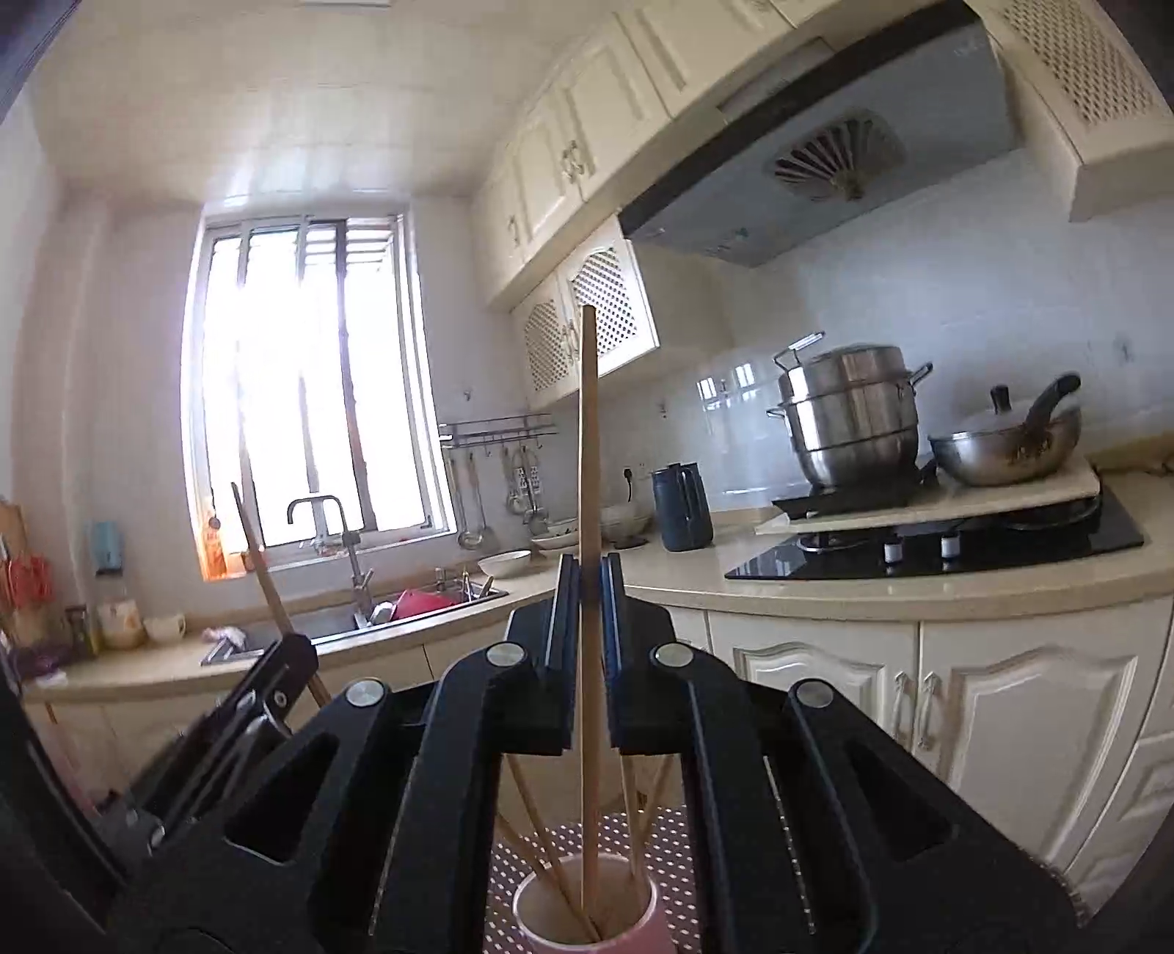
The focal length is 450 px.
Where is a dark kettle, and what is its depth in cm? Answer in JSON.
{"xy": [683, 507], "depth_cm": 117.9}
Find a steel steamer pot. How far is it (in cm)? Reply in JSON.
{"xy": [852, 419], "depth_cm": 71.6}
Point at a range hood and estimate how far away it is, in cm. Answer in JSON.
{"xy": [830, 155], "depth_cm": 67.5}
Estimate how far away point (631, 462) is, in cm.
181.0
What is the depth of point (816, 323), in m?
1.094
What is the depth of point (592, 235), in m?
1.292
